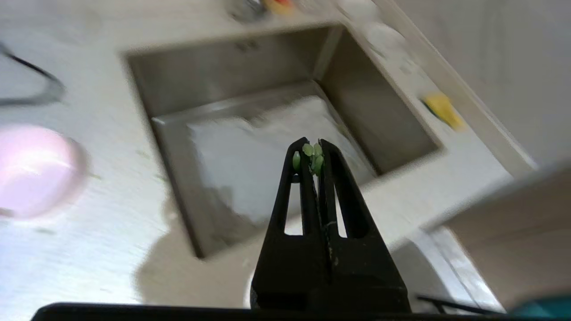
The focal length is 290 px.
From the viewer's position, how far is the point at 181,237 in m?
0.384
